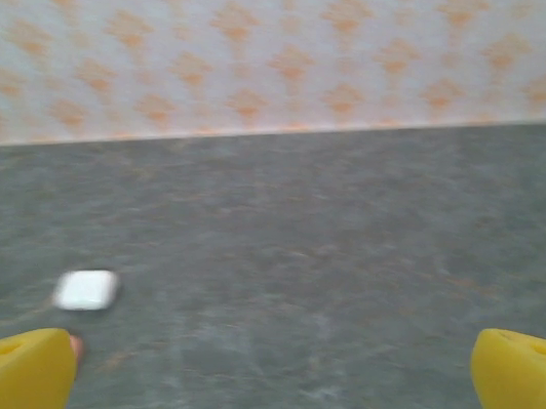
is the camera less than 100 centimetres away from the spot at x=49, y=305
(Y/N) Y.
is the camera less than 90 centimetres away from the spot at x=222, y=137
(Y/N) Y.
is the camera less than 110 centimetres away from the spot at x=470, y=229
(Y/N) Y.
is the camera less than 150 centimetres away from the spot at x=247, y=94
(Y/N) Y.
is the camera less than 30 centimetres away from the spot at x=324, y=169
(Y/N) N.
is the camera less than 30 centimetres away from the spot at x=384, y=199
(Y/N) N.
